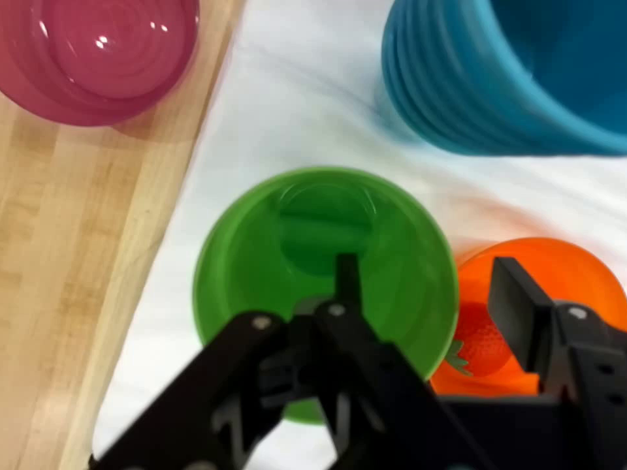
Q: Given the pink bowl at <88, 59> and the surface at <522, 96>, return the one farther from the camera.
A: Looks like the pink bowl at <88, 59>.
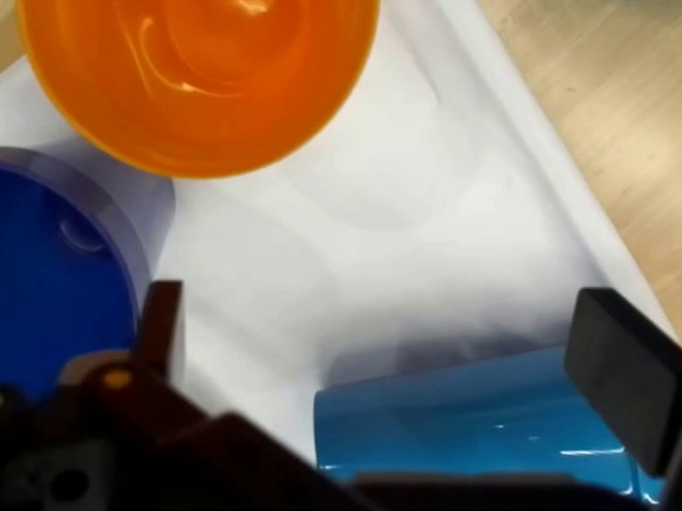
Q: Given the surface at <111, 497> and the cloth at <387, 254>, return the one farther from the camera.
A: Looks like the cloth at <387, 254>.
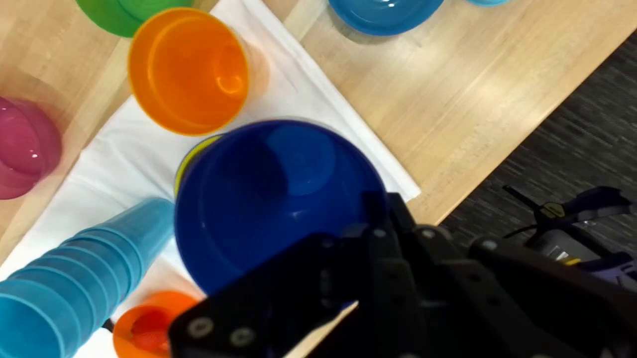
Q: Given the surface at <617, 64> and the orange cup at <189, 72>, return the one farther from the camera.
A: Looks like the surface at <617, 64>.
